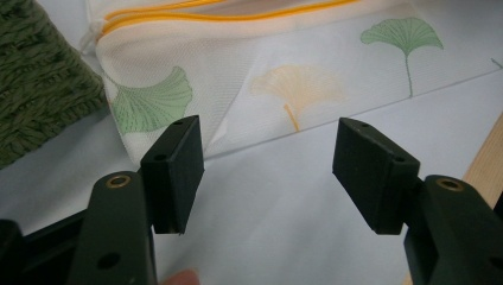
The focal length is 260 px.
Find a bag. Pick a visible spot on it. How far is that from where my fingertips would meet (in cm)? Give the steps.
Where the fingertips would meet: at (274, 147), depth ≈ 11.2 cm
Bag: at (271, 67), depth ≈ 15.3 cm
Forward = object depth - fingertip depth = 15.3 - 11.2 = 4.1 cm
Right of the fingertips ≈ 0.2 cm
Down from the fingertips ≈ -4.7 cm
Total distance = √(forward² + right² + down²) = √(4.1² + 0.2² + (-4.7)²) = 6.2 cm
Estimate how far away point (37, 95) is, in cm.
10.4
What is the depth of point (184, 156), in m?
0.085
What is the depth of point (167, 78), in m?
0.136
